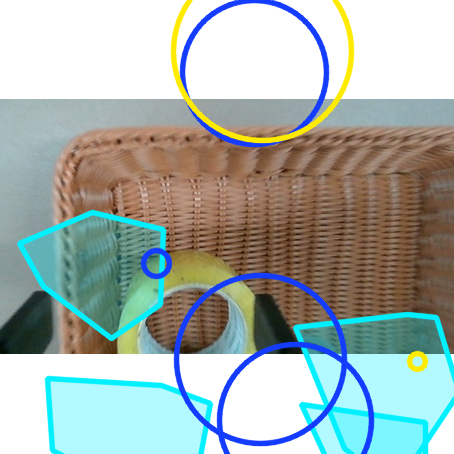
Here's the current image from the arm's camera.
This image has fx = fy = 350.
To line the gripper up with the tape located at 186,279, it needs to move 0.7 inches to the right.
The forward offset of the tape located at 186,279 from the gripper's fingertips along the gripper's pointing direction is 2.7 inches.
